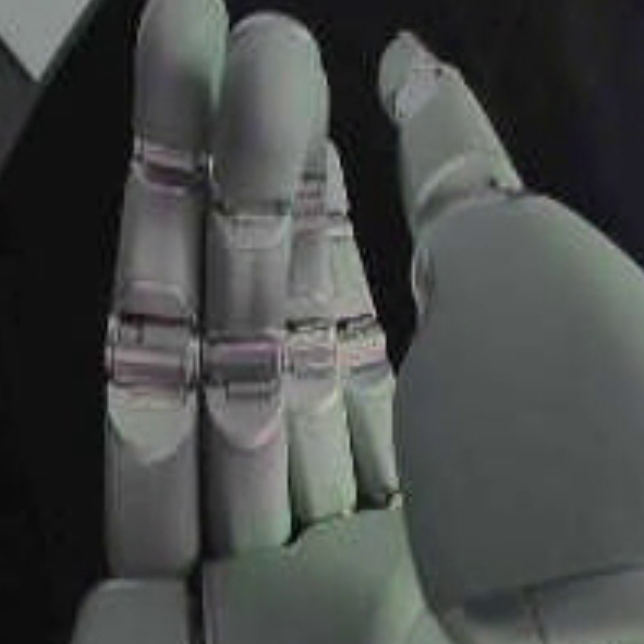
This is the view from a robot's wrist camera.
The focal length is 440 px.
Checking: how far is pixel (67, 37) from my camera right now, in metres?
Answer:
0.220 m
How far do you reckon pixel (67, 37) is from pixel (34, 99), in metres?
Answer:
0.034 m
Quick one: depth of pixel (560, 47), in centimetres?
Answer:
62.6 cm
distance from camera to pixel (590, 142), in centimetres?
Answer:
64.0 cm
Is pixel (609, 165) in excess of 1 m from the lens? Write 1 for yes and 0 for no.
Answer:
0
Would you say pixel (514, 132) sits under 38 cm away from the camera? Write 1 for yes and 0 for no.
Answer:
0
